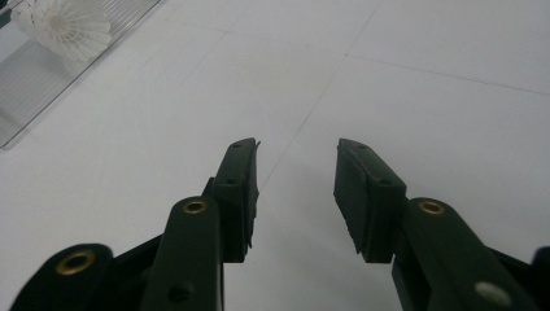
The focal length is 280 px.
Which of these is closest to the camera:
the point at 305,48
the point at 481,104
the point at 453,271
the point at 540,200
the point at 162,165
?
the point at 453,271

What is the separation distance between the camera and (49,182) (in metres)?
0.222

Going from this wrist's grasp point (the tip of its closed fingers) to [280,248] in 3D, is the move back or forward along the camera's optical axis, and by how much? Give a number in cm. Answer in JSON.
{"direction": "forward", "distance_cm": 3.9}

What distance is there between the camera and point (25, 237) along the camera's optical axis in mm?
199

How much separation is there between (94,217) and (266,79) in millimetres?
158

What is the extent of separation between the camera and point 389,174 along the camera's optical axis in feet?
0.268

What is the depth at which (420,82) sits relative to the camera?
0.183 meters

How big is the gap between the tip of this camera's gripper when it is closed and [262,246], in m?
0.061

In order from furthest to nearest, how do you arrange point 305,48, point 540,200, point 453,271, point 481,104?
point 305,48
point 481,104
point 540,200
point 453,271

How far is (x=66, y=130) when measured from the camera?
25.0 centimetres

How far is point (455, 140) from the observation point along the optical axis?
15.8 cm

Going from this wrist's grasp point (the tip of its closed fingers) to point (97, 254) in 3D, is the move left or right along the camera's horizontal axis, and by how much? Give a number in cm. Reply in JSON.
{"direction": "left", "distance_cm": 4.7}

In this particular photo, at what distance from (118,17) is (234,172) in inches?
13.56

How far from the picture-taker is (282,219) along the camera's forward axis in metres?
0.159

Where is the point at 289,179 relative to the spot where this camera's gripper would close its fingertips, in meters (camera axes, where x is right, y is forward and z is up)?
(0.001, 0.058, -0.006)

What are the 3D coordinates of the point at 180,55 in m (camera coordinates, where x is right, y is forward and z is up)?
(-0.087, 0.264, 0.095)

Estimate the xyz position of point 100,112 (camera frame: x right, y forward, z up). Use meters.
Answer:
(-0.156, 0.252, 0.040)

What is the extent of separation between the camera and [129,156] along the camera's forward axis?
21.5cm

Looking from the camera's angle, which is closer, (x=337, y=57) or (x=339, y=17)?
(x=337, y=57)

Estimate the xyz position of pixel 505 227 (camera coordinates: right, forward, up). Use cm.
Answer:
(10.9, 13.1, -3.3)

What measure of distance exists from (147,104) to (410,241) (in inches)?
9.15

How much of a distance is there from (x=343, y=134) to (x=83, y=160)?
0.667 ft

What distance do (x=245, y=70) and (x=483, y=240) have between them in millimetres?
191

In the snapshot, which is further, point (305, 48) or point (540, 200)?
point (305, 48)

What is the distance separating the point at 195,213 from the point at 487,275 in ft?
0.208

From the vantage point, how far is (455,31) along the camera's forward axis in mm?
198

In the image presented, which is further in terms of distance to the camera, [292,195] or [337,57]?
[337,57]
